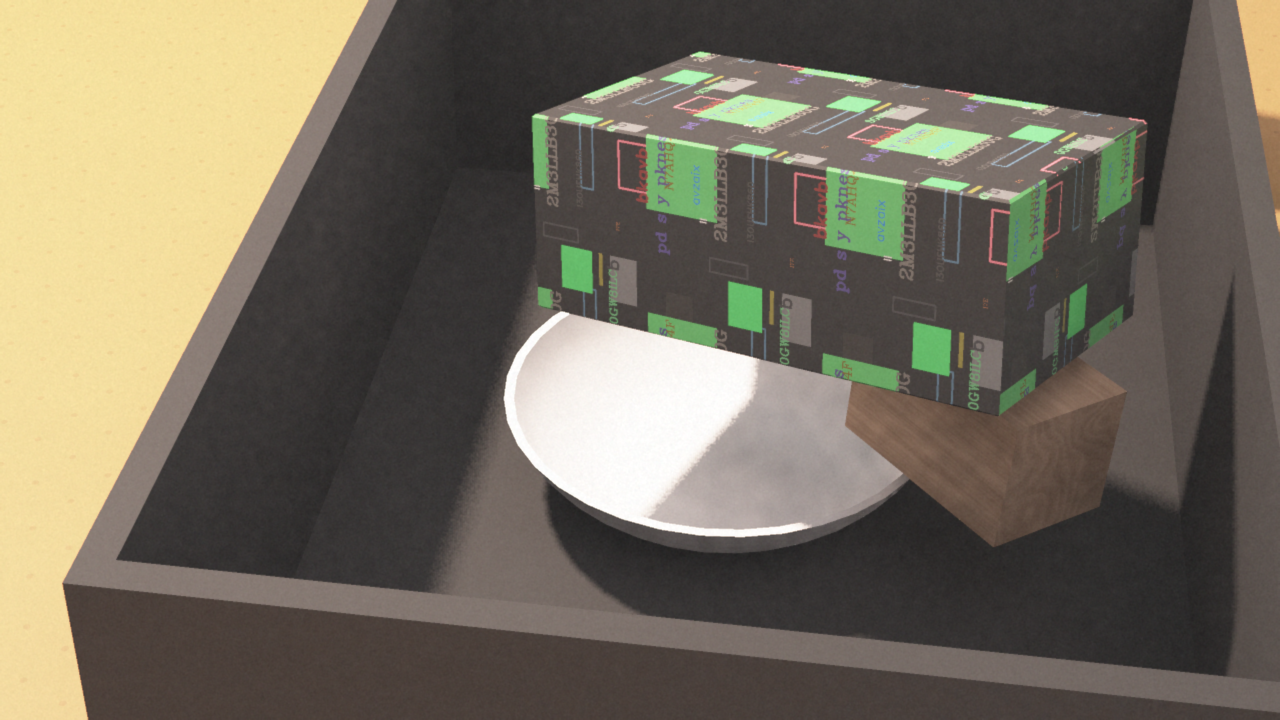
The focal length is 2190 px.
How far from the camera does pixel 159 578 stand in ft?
1.70

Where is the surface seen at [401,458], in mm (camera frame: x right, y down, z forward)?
(-81, 33, 742)

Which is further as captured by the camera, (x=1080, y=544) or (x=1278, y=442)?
(x=1080, y=544)

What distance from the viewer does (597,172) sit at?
0.66 meters

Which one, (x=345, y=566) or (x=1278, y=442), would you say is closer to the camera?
(x=1278, y=442)

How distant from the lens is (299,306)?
2.193 feet

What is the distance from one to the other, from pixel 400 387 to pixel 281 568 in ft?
0.38

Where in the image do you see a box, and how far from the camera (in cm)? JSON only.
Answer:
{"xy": [842, 224], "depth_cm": 61.0}

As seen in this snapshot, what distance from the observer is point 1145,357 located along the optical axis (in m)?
0.80

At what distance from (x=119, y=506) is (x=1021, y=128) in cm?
28.1

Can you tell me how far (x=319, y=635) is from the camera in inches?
20.22

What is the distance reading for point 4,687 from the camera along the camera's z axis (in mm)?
655

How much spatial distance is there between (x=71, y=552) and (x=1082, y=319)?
0.33m

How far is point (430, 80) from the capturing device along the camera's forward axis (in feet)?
2.72

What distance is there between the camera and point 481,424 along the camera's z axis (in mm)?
757

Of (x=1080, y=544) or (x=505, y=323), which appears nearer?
(x=1080, y=544)

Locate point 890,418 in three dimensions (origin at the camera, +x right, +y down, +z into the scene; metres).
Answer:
(0.078, 0.018, 0.680)

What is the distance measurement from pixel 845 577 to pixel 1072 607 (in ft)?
0.23
